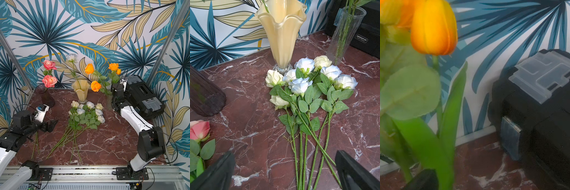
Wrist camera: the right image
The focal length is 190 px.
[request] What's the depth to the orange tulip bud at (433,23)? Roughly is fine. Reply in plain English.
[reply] 6 inches, roughly.
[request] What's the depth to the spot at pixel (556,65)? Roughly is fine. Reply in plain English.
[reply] I'd estimate 13 inches.
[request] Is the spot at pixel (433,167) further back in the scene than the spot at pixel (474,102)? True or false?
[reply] False
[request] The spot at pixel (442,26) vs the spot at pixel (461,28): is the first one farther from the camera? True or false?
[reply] False
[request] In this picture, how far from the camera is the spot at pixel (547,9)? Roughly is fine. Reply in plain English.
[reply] Somewhere near 14 inches.
